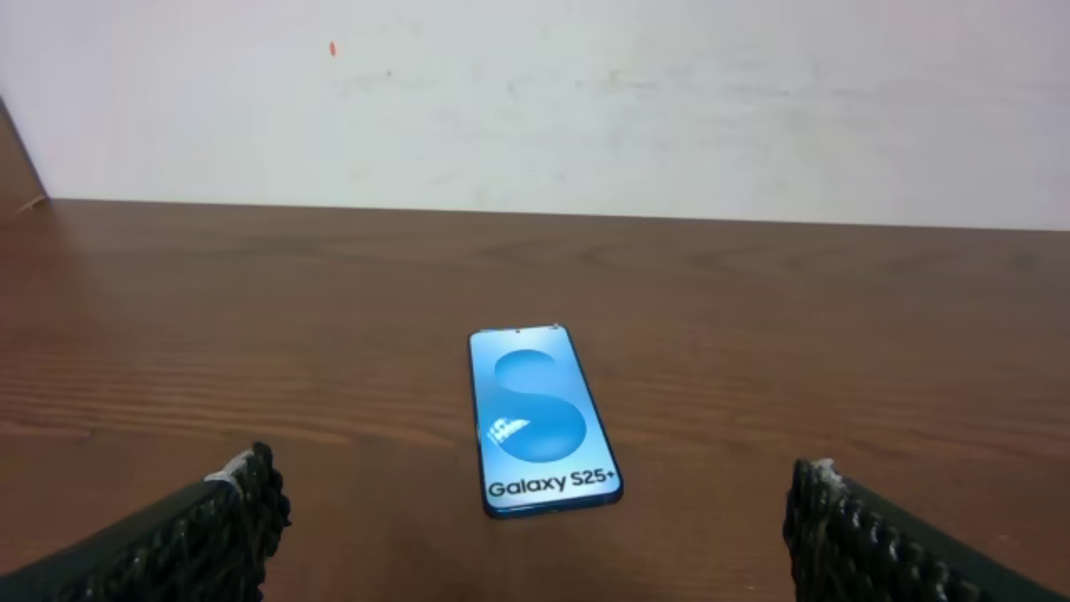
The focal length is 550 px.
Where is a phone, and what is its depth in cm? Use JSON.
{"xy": [547, 462], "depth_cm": 30.0}
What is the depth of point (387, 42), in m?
0.527
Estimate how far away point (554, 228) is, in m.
0.582
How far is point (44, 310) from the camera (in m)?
0.425
